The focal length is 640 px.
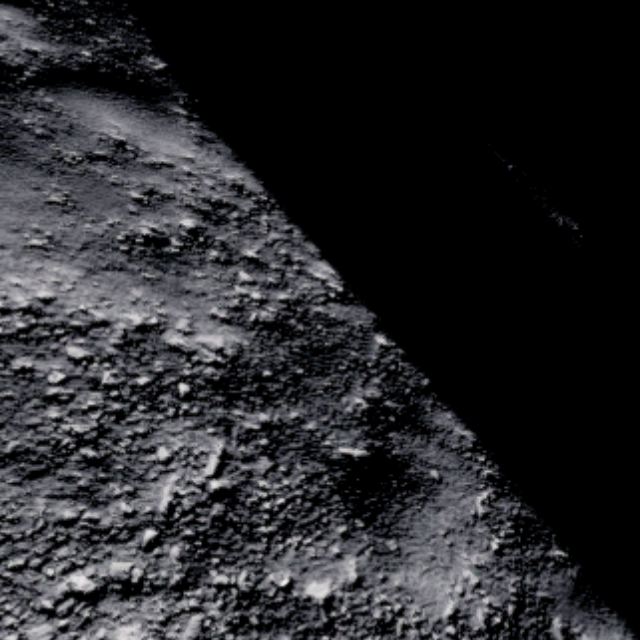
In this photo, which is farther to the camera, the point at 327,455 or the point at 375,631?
the point at 327,455

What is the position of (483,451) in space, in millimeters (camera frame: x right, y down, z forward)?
(741, 616, 2947)

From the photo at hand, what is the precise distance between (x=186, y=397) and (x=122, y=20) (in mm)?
3675

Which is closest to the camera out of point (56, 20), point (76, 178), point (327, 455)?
point (327, 455)

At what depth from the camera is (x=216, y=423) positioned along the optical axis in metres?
2.24

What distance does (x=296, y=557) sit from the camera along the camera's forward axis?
1.97 m

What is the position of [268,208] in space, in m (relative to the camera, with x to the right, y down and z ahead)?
(-0.31, -0.63, 3.78)

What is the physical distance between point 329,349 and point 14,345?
139 centimetres

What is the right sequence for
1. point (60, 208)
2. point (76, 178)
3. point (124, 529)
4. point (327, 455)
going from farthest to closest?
point (76, 178) > point (60, 208) > point (327, 455) > point (124, 529)

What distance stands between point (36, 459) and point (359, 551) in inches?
43.1

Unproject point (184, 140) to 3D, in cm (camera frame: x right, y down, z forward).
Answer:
(-84, -107, 395)

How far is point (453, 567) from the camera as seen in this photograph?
2291 mm

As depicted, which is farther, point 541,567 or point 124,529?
point 541,567

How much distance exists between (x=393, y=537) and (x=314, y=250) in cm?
184

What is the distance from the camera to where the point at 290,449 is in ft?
7.65

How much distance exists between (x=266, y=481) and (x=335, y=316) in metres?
1.22

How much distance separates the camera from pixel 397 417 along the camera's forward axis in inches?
111

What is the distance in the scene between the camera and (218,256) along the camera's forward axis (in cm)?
310

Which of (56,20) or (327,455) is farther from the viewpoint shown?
(56,20)

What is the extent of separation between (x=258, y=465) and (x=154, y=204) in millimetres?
1594

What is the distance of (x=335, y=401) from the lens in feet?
8.81

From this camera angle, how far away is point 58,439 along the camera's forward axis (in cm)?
186

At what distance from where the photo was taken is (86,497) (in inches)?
69.4
